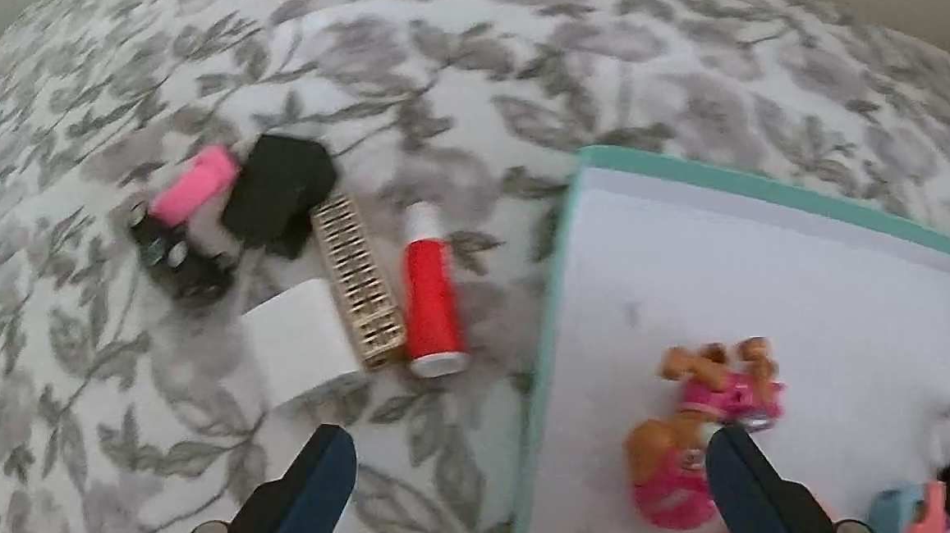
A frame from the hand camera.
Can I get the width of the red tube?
19 millimeters.
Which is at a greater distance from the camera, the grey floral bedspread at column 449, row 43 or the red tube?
The grey floral bedspread.
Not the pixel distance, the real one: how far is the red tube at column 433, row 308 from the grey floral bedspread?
181 millimeters.
